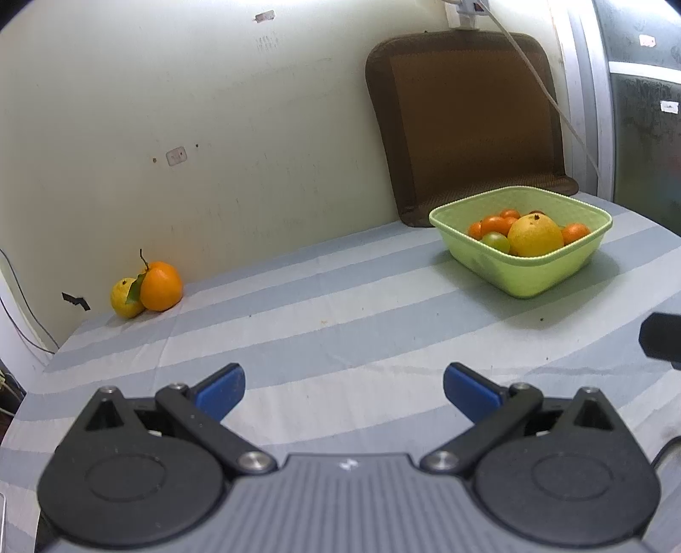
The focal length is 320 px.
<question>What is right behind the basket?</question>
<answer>A brown panel with a dark border is propped up behind the basket.</answer>
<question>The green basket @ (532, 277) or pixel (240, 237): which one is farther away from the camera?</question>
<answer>pixel (240, 237)</answer>
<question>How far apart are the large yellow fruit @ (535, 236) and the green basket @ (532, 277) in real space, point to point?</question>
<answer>5.0 cm</answer>
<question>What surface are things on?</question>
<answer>They are on a surface covered with a grey and white striped cloth.</answer>
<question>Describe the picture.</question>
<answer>A two-fingered black gripper with blue pads faces a table with a basket of fruit on the right and two more fruits on the left by the wall.</answer>
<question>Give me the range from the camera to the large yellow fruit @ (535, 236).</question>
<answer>26.7 cm</answer>
